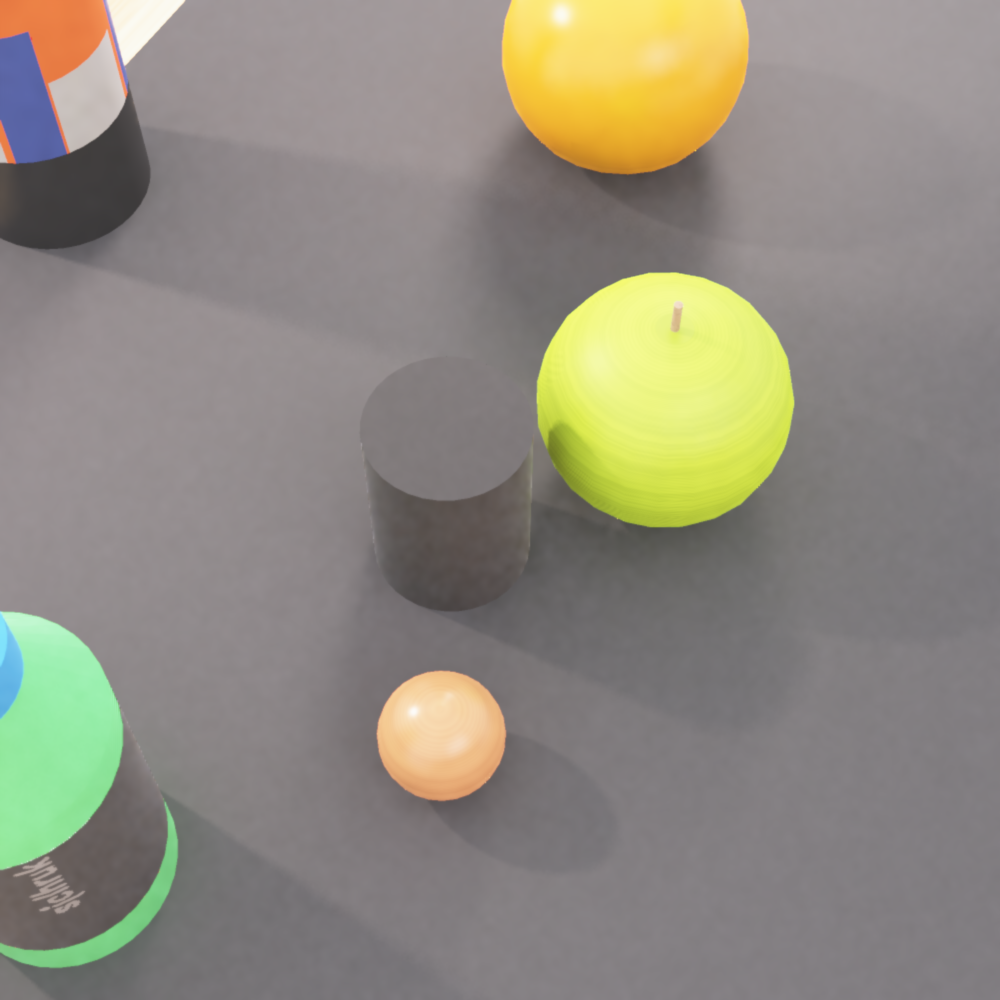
Camera distance of the ball seen at 441,735 (millimetres)? A rough figure will do. Return JSON.
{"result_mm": 405}

I'd like the distance from the camera to pixel 67,806. (in millimetres) A rough figure will do. Return JSON.
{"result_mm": 339}

Camera distance of pixel 804,414 (millimetres)? A rough figure will do. Return JSON.
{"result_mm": 494}

Where along the depth axis is pixel 344,573, counting from the camera (millimetres)? A rough figure will do. Return JSON.
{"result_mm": 465}

What's the range from the camera to pixel 593,425 (millimetres)? A rough figure will do. Return JSON.
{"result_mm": 430}

What is the depth value of pixel 752,9 (millimetres)? A rough figure will do. Return JSON.
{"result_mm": 588}

